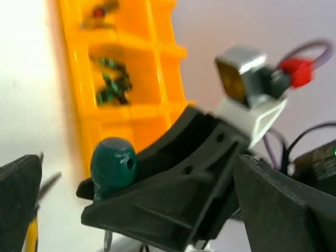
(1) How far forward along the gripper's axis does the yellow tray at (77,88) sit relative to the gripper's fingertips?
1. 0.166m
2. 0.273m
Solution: 2
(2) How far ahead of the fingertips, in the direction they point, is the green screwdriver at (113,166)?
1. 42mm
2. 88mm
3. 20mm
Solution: 1
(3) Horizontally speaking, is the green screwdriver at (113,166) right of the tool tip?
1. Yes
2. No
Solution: 2
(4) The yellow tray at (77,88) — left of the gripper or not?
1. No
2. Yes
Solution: 2
